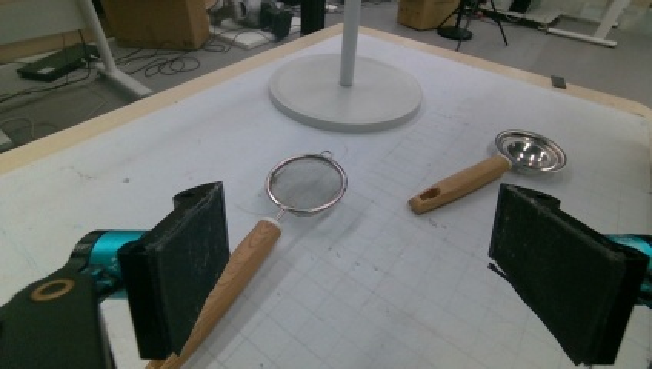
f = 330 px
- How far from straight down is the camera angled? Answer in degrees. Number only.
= 48
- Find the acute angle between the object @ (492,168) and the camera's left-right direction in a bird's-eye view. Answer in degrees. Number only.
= 30
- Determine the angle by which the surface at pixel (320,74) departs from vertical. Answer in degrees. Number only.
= 89
